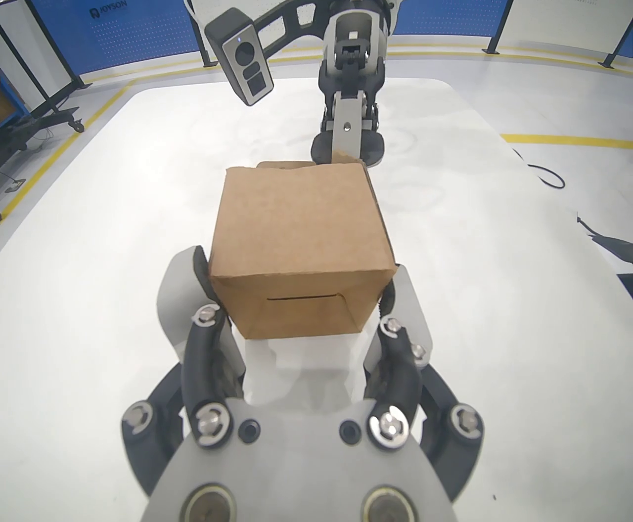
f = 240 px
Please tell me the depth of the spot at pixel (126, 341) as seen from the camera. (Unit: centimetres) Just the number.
16.5

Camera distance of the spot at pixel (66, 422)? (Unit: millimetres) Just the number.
135

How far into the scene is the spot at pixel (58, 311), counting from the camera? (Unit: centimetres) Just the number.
18.0

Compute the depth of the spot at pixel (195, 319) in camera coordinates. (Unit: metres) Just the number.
0.086

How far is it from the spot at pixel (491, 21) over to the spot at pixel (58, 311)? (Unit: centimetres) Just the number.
368.1

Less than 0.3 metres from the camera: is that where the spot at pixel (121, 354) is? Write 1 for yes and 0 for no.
1

